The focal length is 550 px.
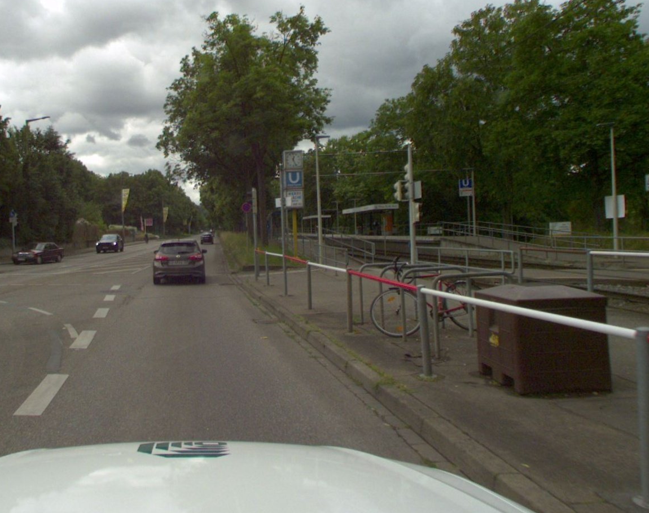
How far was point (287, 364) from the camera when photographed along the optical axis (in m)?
6.74

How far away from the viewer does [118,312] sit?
10.9 m

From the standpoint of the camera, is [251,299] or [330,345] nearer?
[330,345]

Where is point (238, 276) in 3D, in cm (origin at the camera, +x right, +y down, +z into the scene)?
(-342, 77, 2091)

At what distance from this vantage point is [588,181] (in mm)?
31782

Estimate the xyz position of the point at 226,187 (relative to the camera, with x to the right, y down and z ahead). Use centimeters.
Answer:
(-921, -624, 4933)

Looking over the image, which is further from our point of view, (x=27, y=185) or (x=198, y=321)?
(x=27, y=185)

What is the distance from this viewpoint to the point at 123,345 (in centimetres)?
758

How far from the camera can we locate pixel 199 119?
76.8 ft

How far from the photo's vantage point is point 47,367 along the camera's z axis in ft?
19.9

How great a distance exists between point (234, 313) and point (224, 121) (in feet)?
46.2

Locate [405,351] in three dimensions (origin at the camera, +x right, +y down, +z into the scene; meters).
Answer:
(0.82, 1.07, 6.82)

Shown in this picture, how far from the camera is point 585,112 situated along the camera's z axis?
88.4 ft

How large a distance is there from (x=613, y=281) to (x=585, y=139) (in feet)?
43.1

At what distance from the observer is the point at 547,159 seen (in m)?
29.8

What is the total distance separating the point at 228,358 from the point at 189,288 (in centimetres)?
1008

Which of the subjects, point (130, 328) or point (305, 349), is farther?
point (130, 328)

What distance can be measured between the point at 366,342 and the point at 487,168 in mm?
37487

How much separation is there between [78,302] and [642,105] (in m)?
23.7

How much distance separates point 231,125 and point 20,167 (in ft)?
74.6

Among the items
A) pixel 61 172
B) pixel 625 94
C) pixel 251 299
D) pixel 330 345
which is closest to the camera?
pixel 330 345

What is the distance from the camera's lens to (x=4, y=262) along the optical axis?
3003 centimetres

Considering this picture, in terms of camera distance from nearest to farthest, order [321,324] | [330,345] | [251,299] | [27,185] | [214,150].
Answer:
[330,345] → [321,324] → [251,299] → [214,150] → [27,185]
